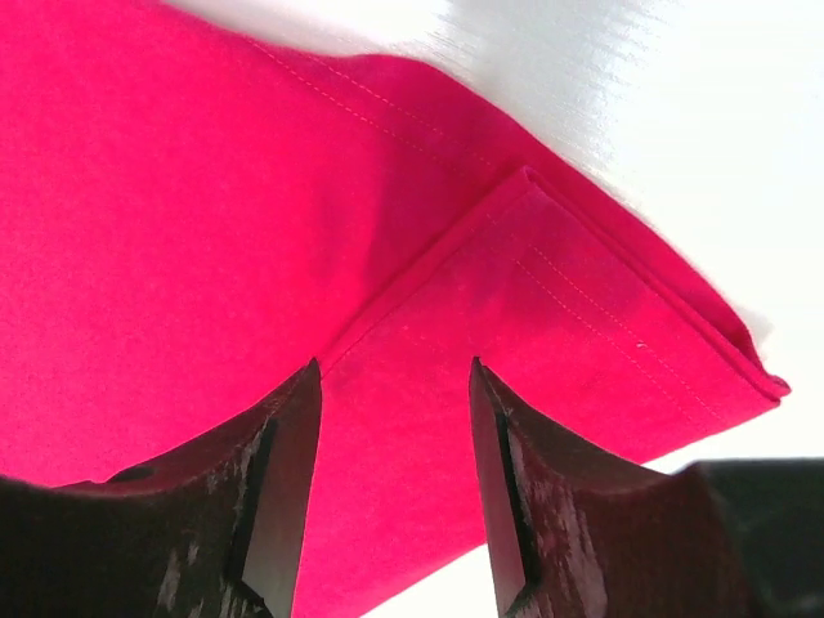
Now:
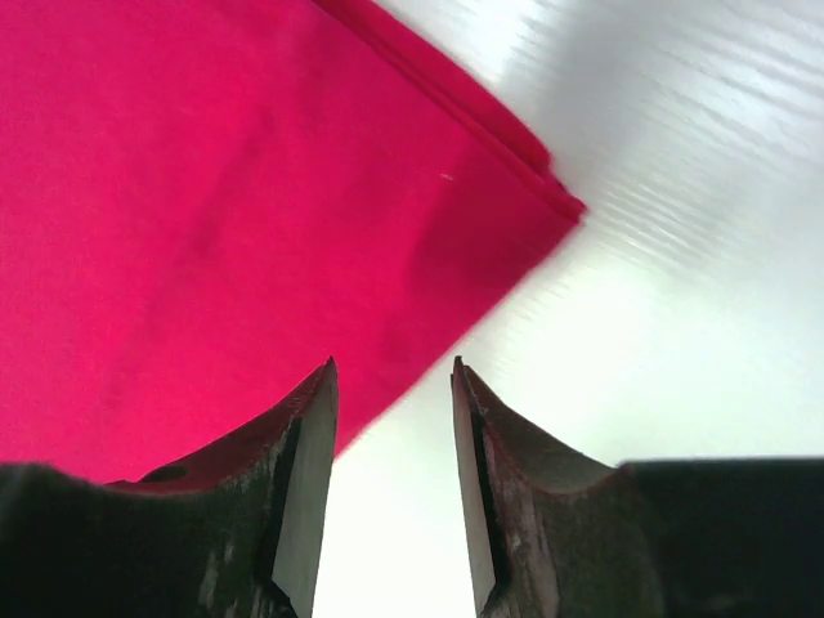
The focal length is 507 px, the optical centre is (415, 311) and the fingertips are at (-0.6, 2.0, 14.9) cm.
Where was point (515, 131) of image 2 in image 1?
[716, 306]
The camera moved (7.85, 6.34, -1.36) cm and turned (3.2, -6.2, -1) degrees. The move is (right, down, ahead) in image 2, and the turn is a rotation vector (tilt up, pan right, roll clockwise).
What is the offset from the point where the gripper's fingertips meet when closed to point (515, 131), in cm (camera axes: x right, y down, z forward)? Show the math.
Match in image 1: (716, 306)
Lens distortion: small
Corrected for the turn = (716, 306) rotated by (-3.2, 6.2, 1) degrees = (796, 341)
Shift in x = 796 - 515 = 281 px
Pixels from centre = 796 - 415 = 381 px
Depth = (focal length * move right - pixels from centre * move ahead) / shift = (507 * 7.85 - 381 * (-1.36)) / 281 = (3979.95 - (-518.16)) / 281 = 4498.11 / 281 = 16.0 cm
Right of the camera = (x - centre x) * depth / focal length = (515 - 415) * 16.0 / 507 = 3.2 cm
Down from the camera = (y - centre y) * depth / focal length = (131 - 311) * 16.0 / 507 = -5.7 cm
From the fingertips = (right, down, depth) - fingertips = (3.2, -5.7, 16.0) - (-0.6, 2.0, 14.9) = (3.8, -7.7, 1.1) cm
Would the fingertips close on that exact spot? no
